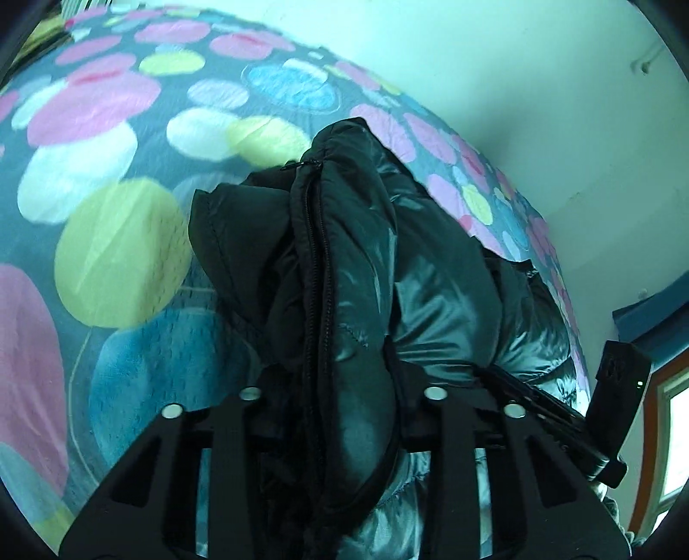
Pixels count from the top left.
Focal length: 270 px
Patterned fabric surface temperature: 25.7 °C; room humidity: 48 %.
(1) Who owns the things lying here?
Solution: Can't tell from the photo.
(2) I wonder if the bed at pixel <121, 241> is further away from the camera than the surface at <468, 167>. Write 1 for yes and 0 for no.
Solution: 0
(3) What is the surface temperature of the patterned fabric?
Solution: The patterned fabric's surface temperature is 25.7 °C.
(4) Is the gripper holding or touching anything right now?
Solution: Yes, it appears to be gripping a dark, shiny garment with a zipper.
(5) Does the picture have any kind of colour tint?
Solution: Yes, a cool blue-green tint.
